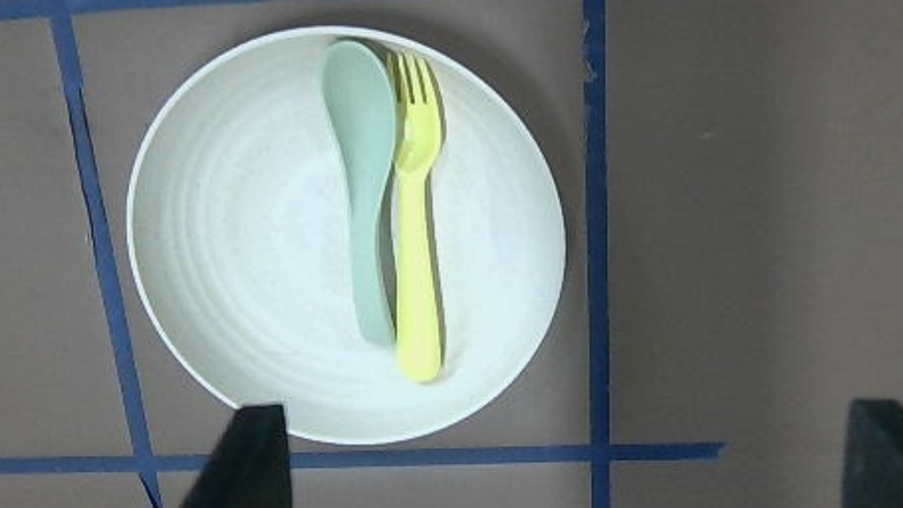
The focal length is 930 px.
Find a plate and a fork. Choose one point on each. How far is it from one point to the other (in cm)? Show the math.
Plate: at (237, 183), depth ≈ 43.8 cm
Fork: at (417, 340), depth ≈ 44.1 cm
Difference in the image plane ≈ 11.3 cm
Depth difference = 44.1 − 43.8 = 0.3 cm
Straight-line distance = √(difference in the image plane² + depth difference²) = √(11.3² + 0.3²) = 11.3 cm
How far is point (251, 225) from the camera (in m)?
0.44
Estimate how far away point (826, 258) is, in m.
0.44
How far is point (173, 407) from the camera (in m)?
0.48
